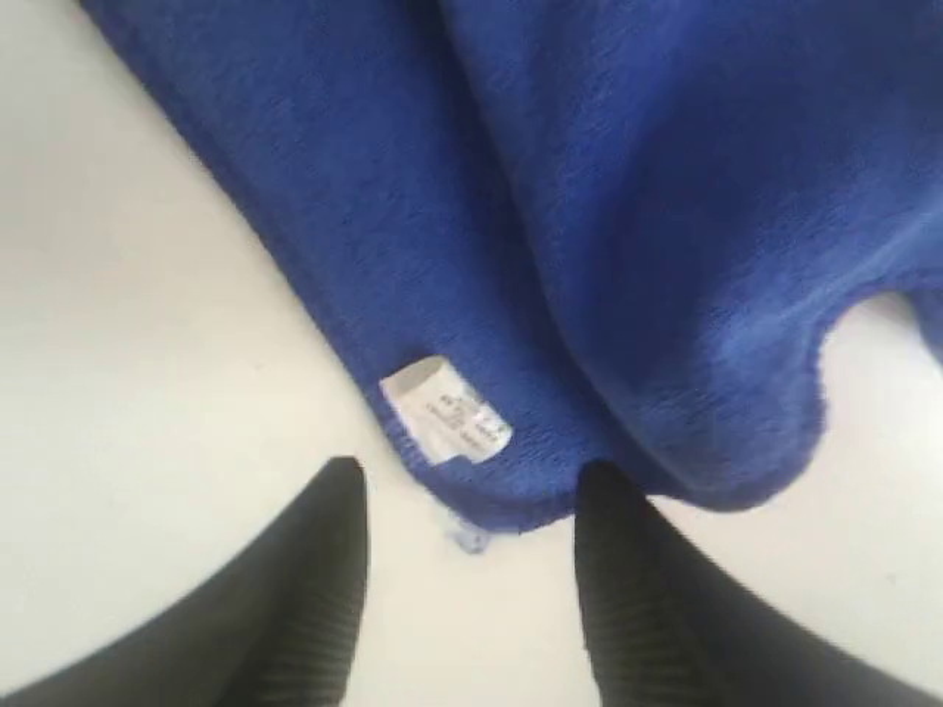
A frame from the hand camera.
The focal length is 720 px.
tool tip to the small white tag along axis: 4.5 cm
